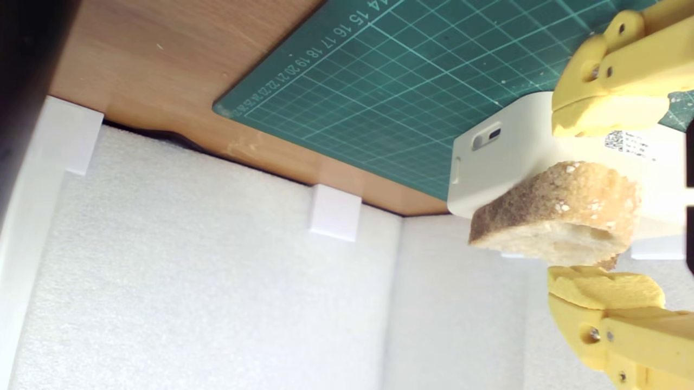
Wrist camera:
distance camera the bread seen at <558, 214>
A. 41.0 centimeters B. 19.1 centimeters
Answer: B
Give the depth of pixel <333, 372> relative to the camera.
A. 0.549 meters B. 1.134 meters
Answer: A
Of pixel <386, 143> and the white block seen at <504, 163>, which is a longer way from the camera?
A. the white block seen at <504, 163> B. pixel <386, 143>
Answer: B
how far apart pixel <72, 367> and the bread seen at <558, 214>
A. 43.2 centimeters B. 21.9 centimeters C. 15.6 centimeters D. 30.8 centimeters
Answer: A
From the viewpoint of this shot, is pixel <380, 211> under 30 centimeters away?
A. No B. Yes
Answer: A
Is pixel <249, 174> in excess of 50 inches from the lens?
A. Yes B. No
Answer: B
